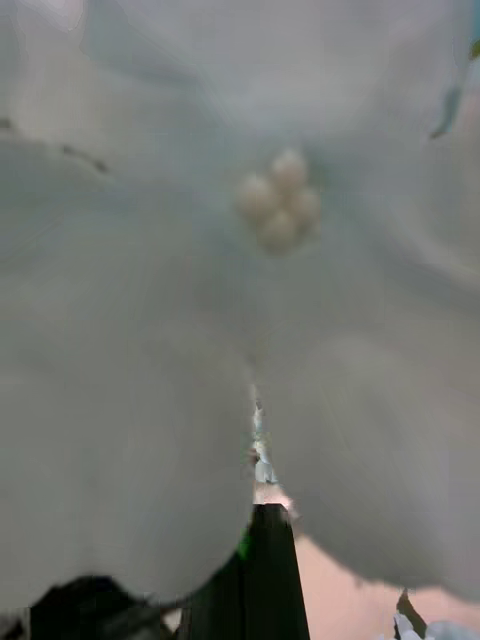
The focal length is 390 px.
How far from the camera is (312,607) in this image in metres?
0.446
